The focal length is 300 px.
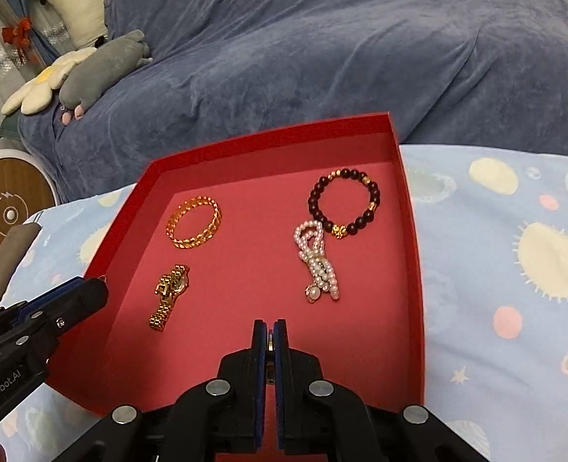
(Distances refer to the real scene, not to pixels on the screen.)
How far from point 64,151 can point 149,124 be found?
1.521ft

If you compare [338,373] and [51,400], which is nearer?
[338,373]

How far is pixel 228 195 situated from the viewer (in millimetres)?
290

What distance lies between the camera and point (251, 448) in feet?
0.195

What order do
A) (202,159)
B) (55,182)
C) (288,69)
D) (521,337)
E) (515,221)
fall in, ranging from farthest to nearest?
(55,182) > (288,69) > (202,159) > (515,221) > (521,337)

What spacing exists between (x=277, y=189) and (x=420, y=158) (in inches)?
5.30

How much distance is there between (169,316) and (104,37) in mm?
1739

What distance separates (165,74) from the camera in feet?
2.528

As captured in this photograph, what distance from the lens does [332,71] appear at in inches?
23.23

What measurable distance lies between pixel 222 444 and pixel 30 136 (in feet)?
4.456

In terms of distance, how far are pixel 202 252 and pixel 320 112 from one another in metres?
0.512

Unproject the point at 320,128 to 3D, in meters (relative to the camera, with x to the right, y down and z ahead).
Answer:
(0.031, -0.085, 0.240)

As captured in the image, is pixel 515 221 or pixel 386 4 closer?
pixel 515 221

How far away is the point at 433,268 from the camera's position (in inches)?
7.06

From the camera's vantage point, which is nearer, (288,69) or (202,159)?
(202,159)

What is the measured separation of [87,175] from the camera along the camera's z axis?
36.89 inches

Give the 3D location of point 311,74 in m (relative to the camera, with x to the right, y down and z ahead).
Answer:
(0.062, -0.346, 0.606)

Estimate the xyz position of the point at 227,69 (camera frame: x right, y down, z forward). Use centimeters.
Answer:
(-13.3, -39.5, 65.8)

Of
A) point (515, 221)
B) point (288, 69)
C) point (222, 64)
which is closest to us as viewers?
point (515, 221)

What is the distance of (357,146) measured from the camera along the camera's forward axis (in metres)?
0.245

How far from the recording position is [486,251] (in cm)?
17.4

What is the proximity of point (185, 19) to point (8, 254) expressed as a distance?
107.1 cm

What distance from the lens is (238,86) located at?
661 millimetres
